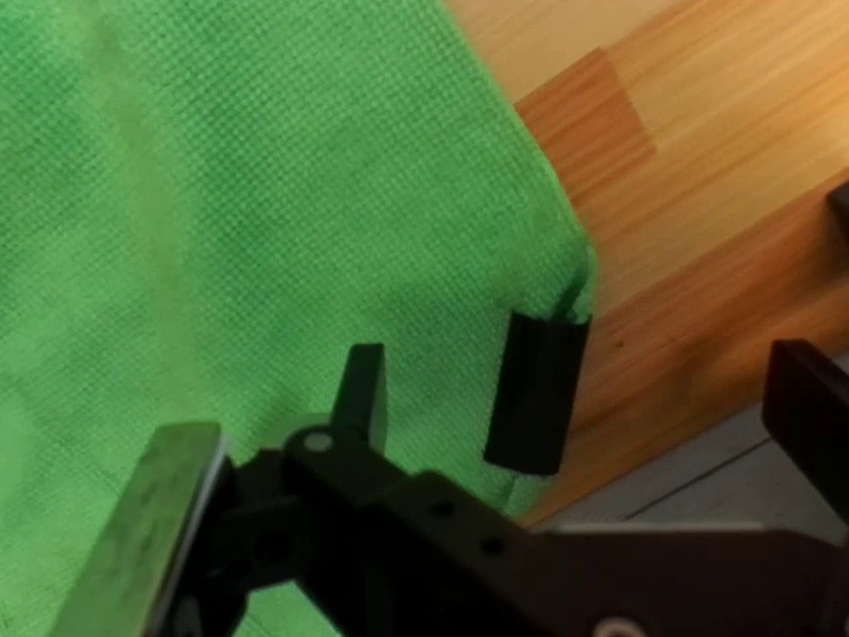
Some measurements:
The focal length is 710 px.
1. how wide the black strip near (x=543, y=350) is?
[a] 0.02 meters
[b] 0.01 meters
a
